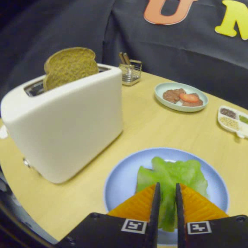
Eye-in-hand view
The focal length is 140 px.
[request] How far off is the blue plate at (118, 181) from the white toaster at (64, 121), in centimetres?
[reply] Approx. 13.5cm
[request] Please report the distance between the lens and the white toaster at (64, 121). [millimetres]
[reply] Approx. 183mm
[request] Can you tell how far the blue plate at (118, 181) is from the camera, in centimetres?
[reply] Approx. 21.3cm
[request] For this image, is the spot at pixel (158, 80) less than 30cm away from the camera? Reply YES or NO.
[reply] NO
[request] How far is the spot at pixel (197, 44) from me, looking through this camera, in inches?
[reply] Approx. 21.3in
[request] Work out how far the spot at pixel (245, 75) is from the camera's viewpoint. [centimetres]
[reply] Approx. 45.3cm
